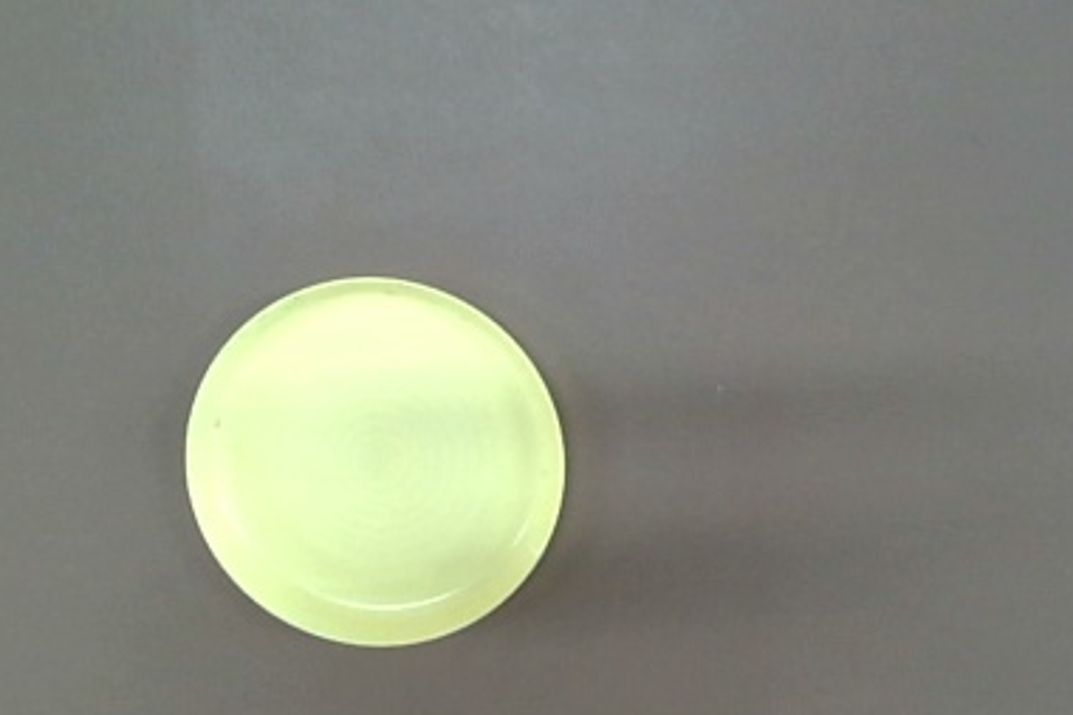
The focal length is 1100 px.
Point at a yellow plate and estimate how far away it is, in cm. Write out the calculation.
Location: (376, 464)
Edges: (184, 462), (566, 462)
Size in pixels = 566 - 184 = 382 px
True size ≈ 18.7 cm
Depth = focal length × true size / size in pixels = 1100 × 18.7 / 382 = 53.8 cm
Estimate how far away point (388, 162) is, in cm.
52.4
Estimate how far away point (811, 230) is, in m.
0.53
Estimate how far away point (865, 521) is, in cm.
55.7
